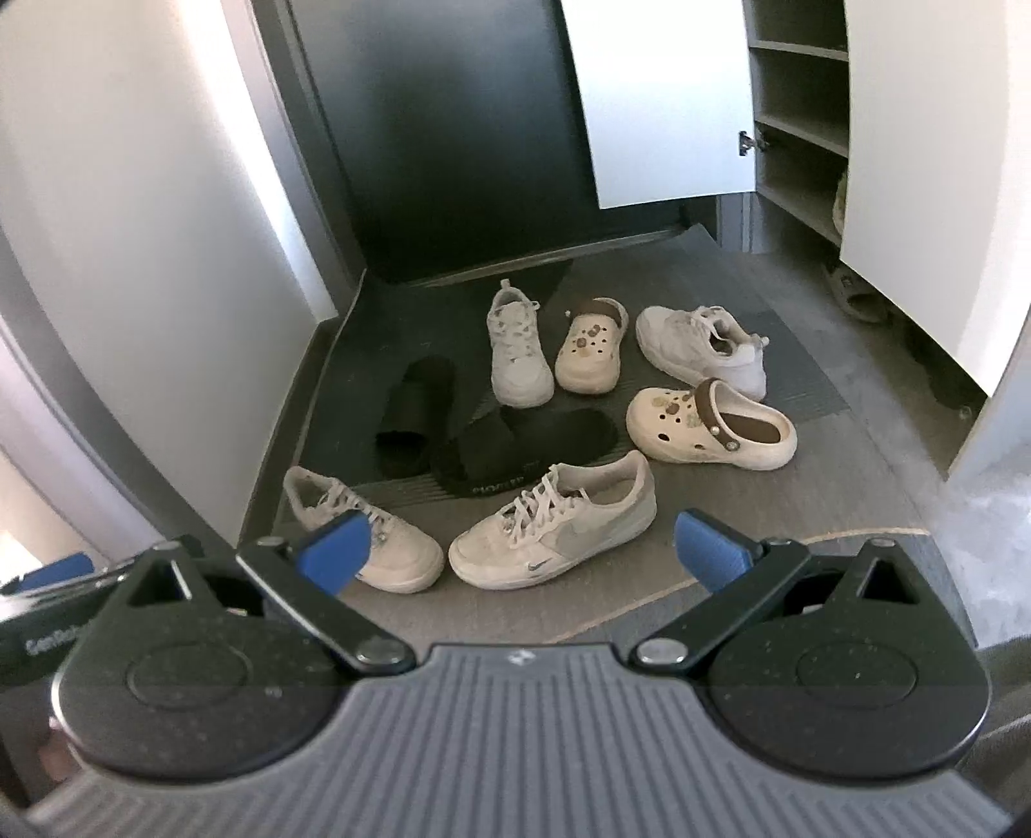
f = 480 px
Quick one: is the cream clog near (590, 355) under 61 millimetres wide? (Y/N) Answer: N.
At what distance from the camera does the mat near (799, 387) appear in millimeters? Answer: 724 millimetres.
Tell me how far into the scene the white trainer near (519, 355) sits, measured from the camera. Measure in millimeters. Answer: 817 millimetres.
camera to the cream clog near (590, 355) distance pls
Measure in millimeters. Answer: 792 millimetres.
